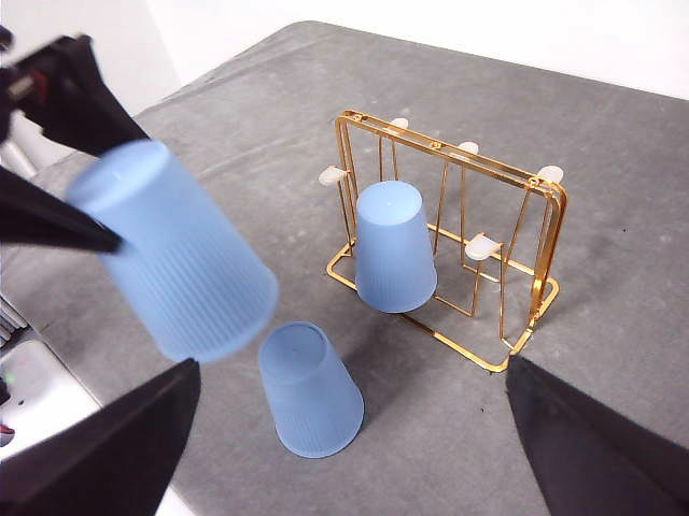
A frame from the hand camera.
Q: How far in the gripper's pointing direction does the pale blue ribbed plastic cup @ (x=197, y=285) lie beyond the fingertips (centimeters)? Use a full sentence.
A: Depth-wise, along the approach, the pale blue ribbed plastic cup @ (x=197, y=285) lies in front of the fingers by 11.3 centimeters.
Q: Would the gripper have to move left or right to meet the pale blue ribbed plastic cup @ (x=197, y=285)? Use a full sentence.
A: The pale blue ribbed plastic cup @ (x=197, y=285) lies to the gripper's left.
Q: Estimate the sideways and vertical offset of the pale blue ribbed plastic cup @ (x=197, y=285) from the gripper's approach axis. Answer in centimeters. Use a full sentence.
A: The alignment correction needed for the pale blue ribbed plastic cup @ (x=197, y=285) in the gripper's frame is 7.7 centimeters to the left and 2.7 centimeters down.
